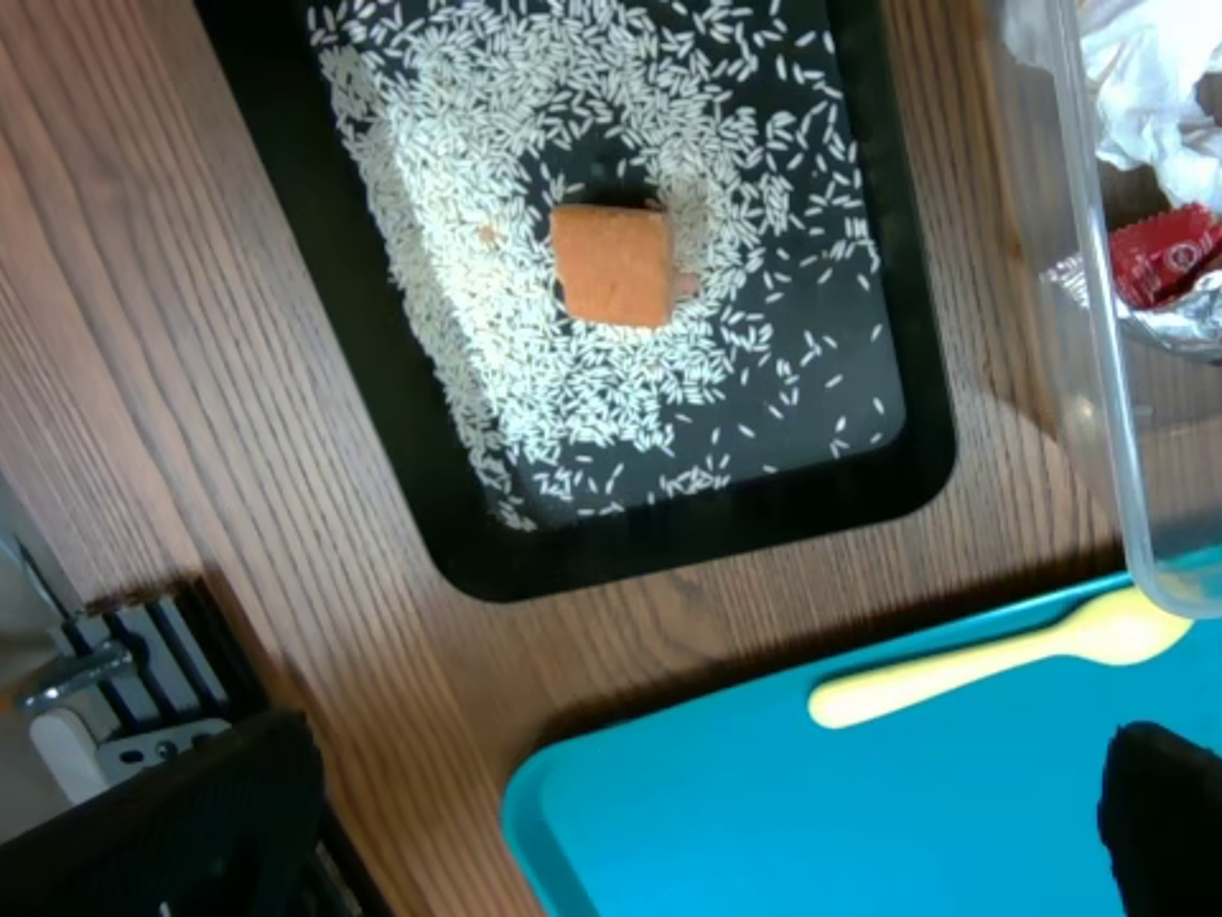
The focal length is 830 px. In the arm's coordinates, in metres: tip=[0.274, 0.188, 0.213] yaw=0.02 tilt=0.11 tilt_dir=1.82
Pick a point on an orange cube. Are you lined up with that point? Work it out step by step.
Orange cube: at (612, 240)
Spot straight below the gripper: (726, 350)
Offset right in the image ~ -0.037 m
Offset up in the image ~ 0.040 m
Image right, in the arm's axes = (cos(yaw), sin(yaw)) = (cos(0.02), sin(0.02)) = (1.000, 0.020)
Image up, in the arm's axes = (-sin(yaw), cos(yaw)) = (-0.020, 1.000)
Move = offset right * image right + offset up * image up = -0.037 * (1.000, 0.020) + 0.040 * (-0.020, 1.000) = (-0.038, 0.039) m
New position = tip + move = (0.274, 0.188) + (-0.038, 0.039) = (0.236, 0.227) m
Distance to move = sqrt((-0.038)**2 + 0.039**2) = 0.054 m
Lined up (within 0.02 m)? 0.054 >= 0.02, so no
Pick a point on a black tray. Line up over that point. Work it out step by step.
Black tray: at (502, 564)
Spot straight below the gripper: (726, 350)
Offset right in the image ~ -0.084 m
Offset up in the image ~ -0.081 m
Image right, in the arm's axes = (cos(yaw), sin(yaw)) = (cos(0.02), sin(0.02)) = (1.000, 0.020)
Image up, in the arm's axes = (-sin(yaw), cos(yaw)) = (-0.020, 1.000)
Move = offset right * image right + offset up * image up = -0.084 * (1.000, 0.020) + (-0.081) * (-0.020, 1.000) = (-0.082, -0.083) m
New position = tip + move = (0.274, 0.188) + (-0.082, -0.083) = (0.192, 0.105) m
Distance to move = sqrt((-0.082)**2 + (-0.083)**2) = 0.117 m
Lined up before moving (within 0.02 m)? 0.117 >= 0.02, so no
